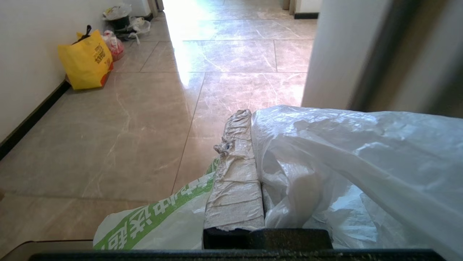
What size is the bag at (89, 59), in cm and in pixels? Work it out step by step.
Physical size: about 25.6 cm
Edge pixels: (65, 70), (109, 51)
Size in the image = sqrt((109 - 65)^2 + (70 - 51)^2) = 48 px
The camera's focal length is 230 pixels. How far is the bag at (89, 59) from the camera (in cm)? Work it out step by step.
Distance from the camera = focal length * physical size / size in the image = 230 * 25.6 / 48 = 122.7 cm
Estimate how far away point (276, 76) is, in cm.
130.5
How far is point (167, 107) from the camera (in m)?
1.155
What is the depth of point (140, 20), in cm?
168.6
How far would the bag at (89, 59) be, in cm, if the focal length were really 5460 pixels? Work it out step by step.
Distance from the camera = focal length * physical size / size in the image = 5460 * 25.6 / 48 = 2912.0 cm
